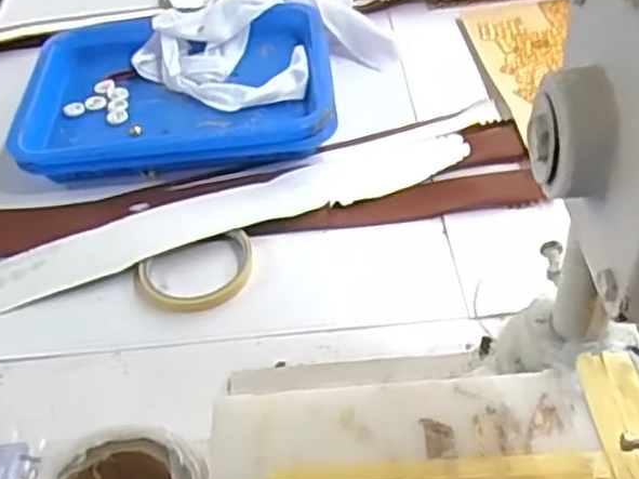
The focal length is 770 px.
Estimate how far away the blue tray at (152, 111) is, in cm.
74.1
